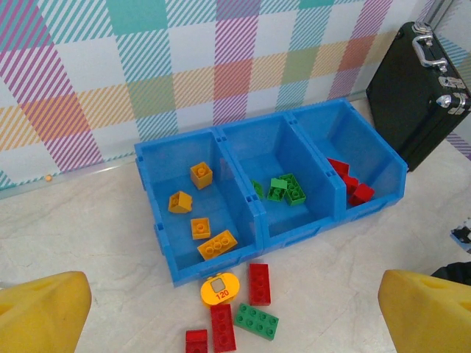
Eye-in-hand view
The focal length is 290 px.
Estimate the camera's range to the green lego seen at (259,323). Give it in inches. Use a full sentence.
Answer:
Looking through the camera, the green lego seen at (259,323) is about 17 inches away.
Estimate the camera's range to the bright blue three-compartment plastic tray. Give it in inches. Use a full sentence.
Answer:
Looking through the camera, the bright blue three-compartment plastic tray is about 25 inches away.
Does a 0.6 inches opening suffice to grasp the green lego seen at (259,323) across its width?
Answer:
No.
Is the bright blue three-compartment plastic tray's width under 5.6 inches?
Answer:
No.
Estimate the distance that separates the bright blue three-compartment plastic tray seen at (262,148) and the green lego seen at (259,323). Give it in inches. Use a full sentence.
Answer:
The estimated distance from the green lego seen at (259,323) to the bright blue three-compartment plastic tray seen at (262,148) is 14 inches.
